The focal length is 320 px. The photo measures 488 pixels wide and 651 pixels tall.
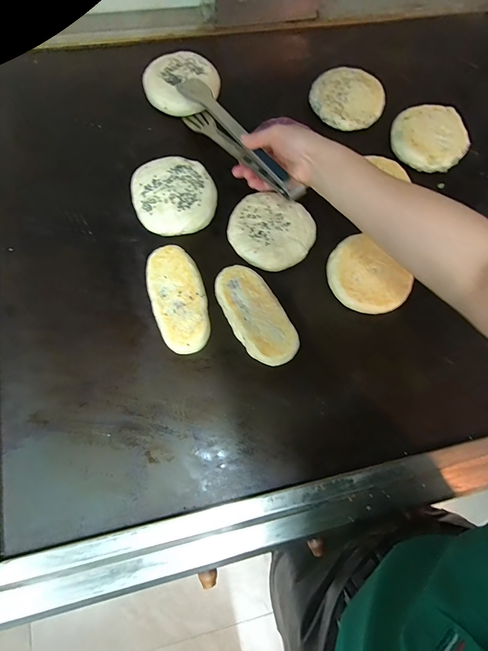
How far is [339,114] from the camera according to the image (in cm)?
53.9

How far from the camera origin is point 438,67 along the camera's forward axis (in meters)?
0.607

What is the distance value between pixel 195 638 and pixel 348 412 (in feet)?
4.185

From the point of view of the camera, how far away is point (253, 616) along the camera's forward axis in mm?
1158

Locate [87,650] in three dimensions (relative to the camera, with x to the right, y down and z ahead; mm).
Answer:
(-545, 1133, 1129)

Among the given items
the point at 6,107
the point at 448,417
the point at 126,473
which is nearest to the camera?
the point at 126,473

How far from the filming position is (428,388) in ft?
1.472

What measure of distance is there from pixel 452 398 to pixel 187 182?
482 millimetres

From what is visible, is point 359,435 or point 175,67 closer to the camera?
point 359,435

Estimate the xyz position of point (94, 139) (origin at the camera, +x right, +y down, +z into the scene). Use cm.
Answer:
(-23.4, -29.1, 50.8)

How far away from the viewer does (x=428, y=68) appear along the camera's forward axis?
0.608m

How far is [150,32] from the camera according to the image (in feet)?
1.946

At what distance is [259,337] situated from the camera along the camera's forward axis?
41.9 cm

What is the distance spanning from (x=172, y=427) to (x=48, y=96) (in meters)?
0.548

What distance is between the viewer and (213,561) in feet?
1.237

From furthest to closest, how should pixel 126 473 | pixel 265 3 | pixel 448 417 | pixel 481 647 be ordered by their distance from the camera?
pixel 265 3 > pixel 448 417 > pixel 126 473 > pixel 481 647

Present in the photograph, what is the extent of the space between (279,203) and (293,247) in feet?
0.239

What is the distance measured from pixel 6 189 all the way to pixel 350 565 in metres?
0.778

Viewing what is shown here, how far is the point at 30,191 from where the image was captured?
477mm

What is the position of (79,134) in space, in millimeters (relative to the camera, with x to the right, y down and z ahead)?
(-257, -299, 506)

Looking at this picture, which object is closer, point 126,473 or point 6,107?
point 126,473

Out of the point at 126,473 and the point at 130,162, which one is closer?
the point at 126,473

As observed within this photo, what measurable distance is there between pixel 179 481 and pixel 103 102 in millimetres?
588
